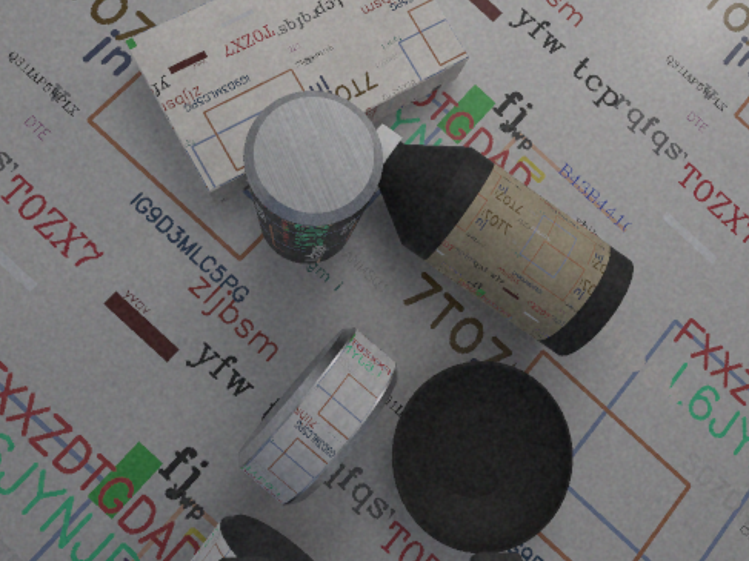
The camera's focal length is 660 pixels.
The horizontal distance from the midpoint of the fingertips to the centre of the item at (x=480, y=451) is 0.089 m.
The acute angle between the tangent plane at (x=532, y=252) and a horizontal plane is 9 degrees.
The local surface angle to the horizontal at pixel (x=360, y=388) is 31 degrees.
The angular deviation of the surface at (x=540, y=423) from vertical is 51 degrees.
